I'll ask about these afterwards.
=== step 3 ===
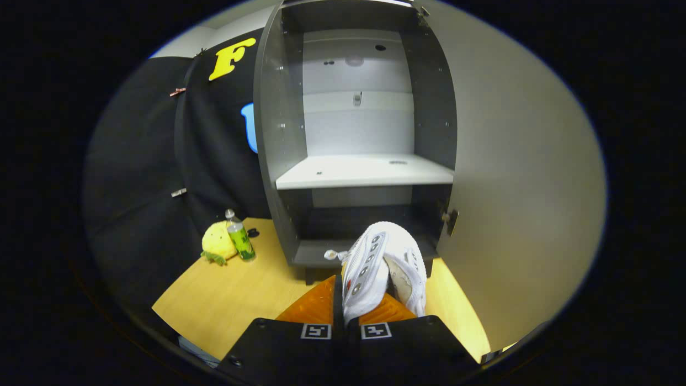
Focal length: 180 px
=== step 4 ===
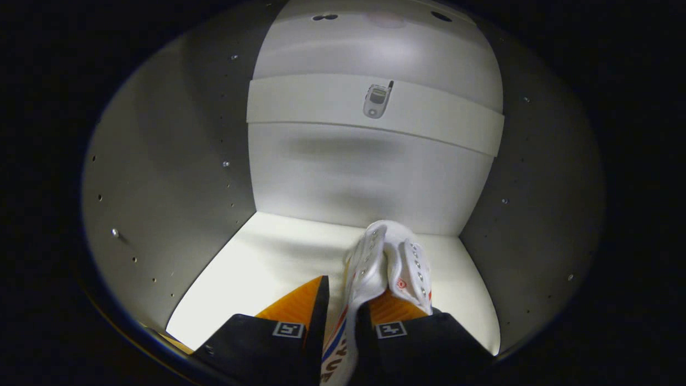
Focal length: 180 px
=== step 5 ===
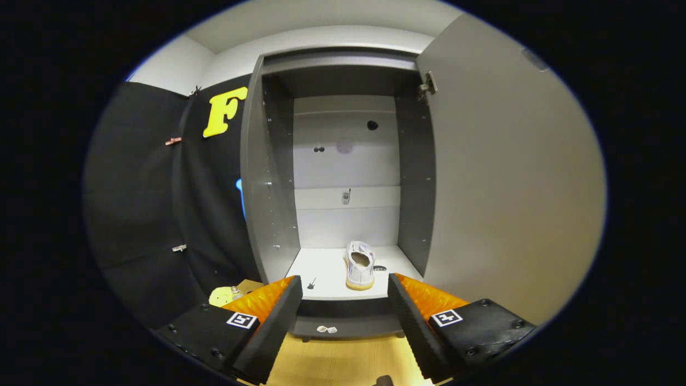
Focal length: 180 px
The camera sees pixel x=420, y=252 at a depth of 38.9 cm.
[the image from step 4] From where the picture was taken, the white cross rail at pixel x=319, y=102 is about 19.2 cm away.
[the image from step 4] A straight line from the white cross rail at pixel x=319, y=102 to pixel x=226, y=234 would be 22.9 cm long.
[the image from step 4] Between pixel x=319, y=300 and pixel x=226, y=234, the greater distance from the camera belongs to pixel x=226, y=234.
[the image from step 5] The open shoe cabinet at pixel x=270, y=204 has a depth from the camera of 38.1 cm.
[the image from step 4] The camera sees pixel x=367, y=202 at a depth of 24.9 cm.
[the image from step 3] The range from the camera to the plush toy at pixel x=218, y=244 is 48.1 cm.
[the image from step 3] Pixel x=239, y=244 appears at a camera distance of 47.6 cm.
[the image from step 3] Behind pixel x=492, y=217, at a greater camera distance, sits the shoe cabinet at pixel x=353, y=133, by 31.5 cm.
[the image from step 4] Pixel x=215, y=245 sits 18.2 cm from the camera.
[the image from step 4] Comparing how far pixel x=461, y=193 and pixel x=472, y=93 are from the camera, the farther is pixel x=461, y=193.
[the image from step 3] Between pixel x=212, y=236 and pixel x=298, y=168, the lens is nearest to pixel x=298, y=168.
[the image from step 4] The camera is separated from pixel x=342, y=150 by 21.9 cm.
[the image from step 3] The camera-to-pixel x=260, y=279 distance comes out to 44.4 cm.
